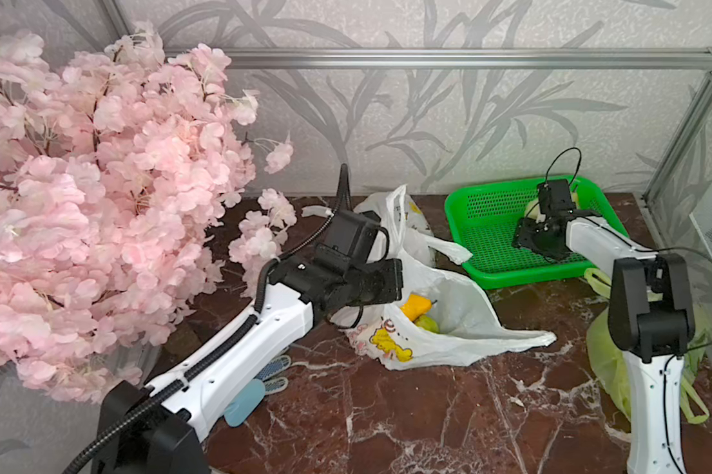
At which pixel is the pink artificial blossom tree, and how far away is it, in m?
(50, 217), 0.427 m
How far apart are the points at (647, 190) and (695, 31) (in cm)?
42.8
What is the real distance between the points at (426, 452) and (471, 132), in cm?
71.2
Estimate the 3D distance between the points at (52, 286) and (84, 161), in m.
0.158
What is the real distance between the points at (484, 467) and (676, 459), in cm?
30.5
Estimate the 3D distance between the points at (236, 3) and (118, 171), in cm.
48.8
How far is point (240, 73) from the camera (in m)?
1.001
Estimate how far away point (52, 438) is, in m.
0.768
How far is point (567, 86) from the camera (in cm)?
104.3
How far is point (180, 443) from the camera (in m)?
0.403
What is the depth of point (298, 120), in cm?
110.1
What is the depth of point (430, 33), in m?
0.950
